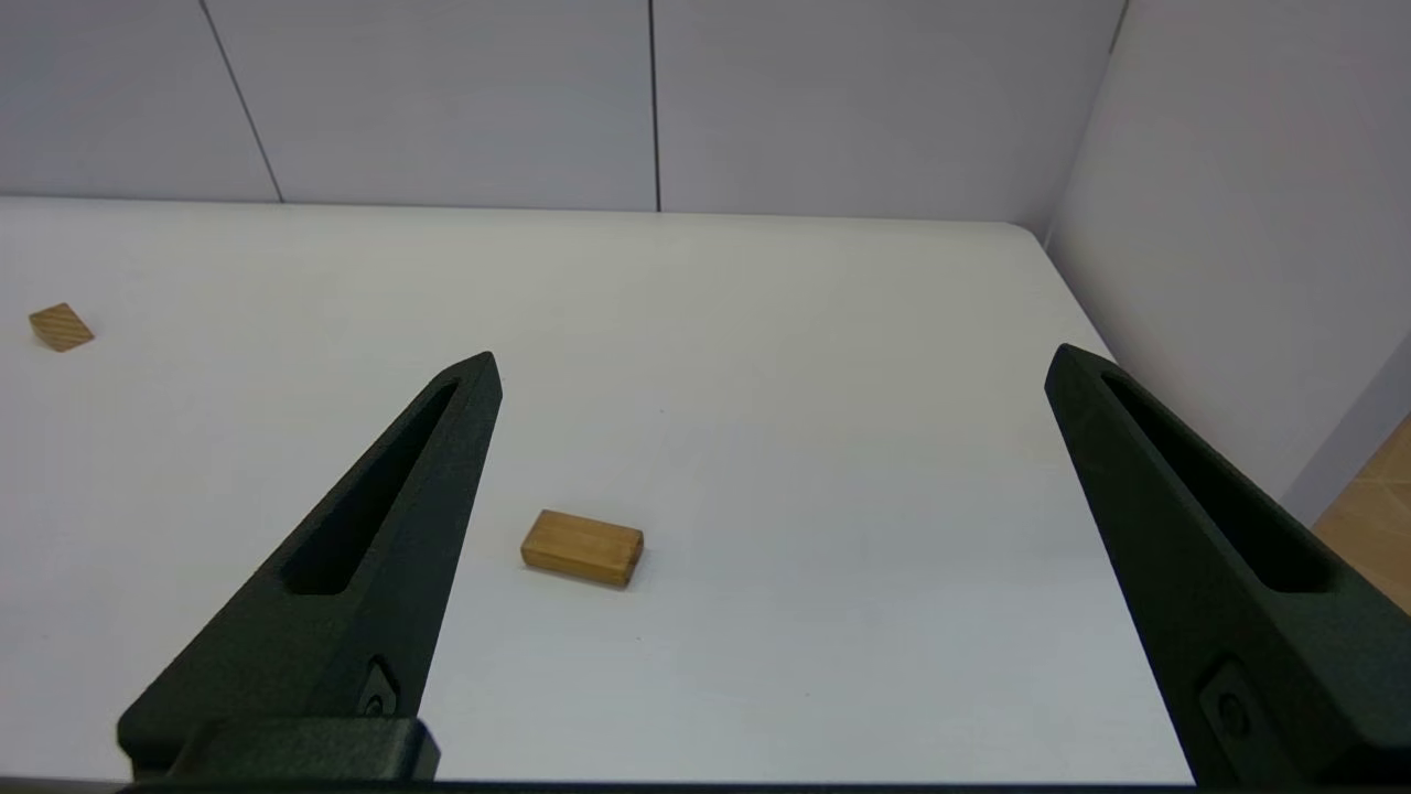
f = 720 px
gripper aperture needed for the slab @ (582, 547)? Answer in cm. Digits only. 2.9
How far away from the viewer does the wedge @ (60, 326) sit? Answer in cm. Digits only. 50.6
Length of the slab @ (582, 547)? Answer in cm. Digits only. 5.6
